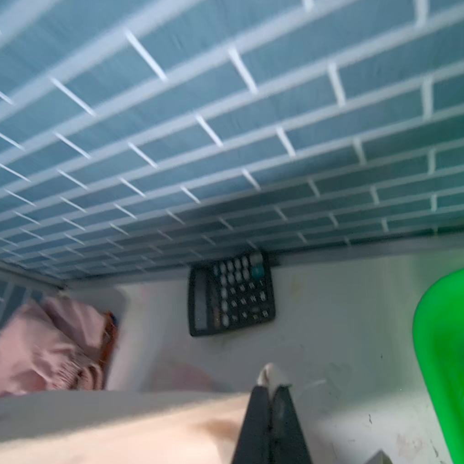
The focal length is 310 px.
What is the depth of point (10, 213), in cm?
49.4
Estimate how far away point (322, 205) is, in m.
0.400
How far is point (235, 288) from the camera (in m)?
0.515
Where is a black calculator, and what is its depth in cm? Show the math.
Pixel: (230, 286)
Endpoints: (188, 303), (272, 284)
Apparent size = √((272 - 188)² + (303 - 284)²) = 86 px
Physical size ≈ 14.6 cm
Distance = focal length × physical size / apparent size = 310 × 14.6 / 86 = 52.6 cm
